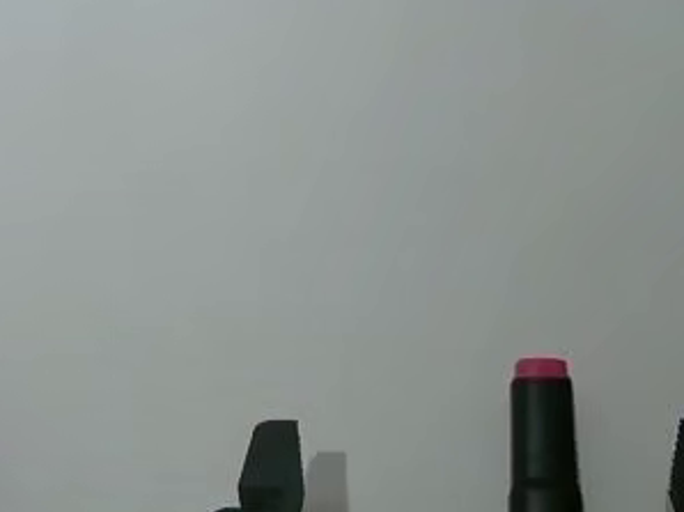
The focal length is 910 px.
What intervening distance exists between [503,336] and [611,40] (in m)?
0.102

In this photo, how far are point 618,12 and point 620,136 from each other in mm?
47

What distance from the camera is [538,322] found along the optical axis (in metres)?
0.216

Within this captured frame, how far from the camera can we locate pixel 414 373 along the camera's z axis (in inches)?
8.36

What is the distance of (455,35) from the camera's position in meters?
0.263

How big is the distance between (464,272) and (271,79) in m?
0.082

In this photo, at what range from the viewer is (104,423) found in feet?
0.695

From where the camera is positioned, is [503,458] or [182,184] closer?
[503,458]

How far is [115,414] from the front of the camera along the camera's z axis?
212mm

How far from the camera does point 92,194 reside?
0.798 ft

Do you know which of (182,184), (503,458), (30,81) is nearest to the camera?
(503,458)

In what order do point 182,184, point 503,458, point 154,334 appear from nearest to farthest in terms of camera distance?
1. point 503,458
2. point 154,334
3. point 182,184

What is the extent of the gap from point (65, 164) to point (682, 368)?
168mm

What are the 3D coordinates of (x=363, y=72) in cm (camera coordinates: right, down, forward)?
(0.7, -5.2, 25.8)

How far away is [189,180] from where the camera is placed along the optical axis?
24.3 centimetres

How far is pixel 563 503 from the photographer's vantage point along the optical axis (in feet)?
0.596

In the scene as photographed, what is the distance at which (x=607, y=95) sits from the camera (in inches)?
9.79

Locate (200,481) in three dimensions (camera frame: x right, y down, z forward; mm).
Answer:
(-31, 50, 203)

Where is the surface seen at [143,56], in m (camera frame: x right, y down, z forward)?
(-0.057, -0.058, 0.267)

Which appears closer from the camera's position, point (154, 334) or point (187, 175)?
point (154, 334)

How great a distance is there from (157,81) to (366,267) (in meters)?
0.086

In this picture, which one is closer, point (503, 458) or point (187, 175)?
point (503, 458)

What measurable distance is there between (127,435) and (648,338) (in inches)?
4.88
